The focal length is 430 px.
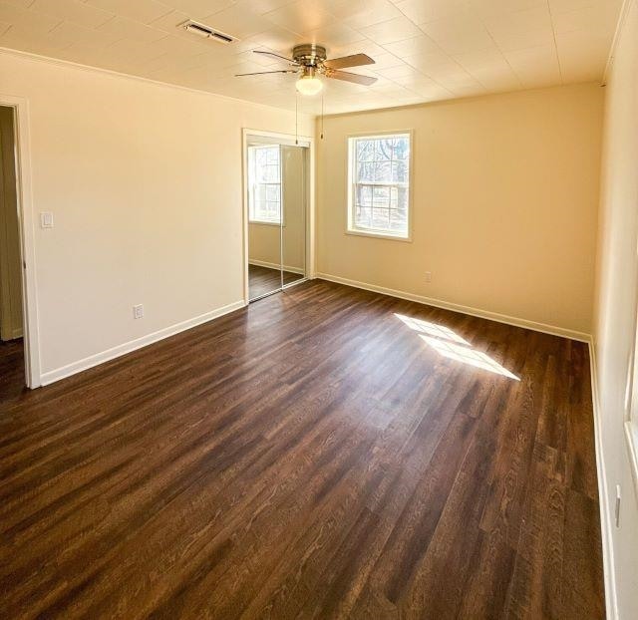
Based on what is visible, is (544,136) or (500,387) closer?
(500,387)

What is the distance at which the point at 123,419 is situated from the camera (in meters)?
3.04

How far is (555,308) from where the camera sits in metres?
4.67

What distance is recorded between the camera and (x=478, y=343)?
14.7 ft

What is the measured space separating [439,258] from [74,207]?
4.09 m

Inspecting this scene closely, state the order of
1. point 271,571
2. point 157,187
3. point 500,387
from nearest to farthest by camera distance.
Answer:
point 271,571 → point 500,387 → point 157,187

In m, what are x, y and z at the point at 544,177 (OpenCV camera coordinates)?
(2.36, -1.38, 4.50)

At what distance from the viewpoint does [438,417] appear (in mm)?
3074

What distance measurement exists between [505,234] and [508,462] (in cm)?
305

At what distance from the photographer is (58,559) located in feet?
6.23

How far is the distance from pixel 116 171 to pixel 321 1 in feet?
8.00

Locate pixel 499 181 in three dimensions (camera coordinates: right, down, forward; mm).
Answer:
(2025, -1434, 4812)

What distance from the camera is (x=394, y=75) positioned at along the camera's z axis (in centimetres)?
381

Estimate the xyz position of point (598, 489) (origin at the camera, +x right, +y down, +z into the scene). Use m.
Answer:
(1.51, 0.97, 2.32)

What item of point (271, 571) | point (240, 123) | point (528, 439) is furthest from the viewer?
point (240, 123)

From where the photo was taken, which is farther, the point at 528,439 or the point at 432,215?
the point at 432,215

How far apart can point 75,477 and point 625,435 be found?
8.88ft

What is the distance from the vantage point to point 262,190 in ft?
23.2

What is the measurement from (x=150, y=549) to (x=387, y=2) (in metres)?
2.99

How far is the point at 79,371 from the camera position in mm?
3779

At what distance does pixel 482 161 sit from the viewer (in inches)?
193

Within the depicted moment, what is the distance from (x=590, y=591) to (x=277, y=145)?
18.8 feet

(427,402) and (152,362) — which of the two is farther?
(152,362)
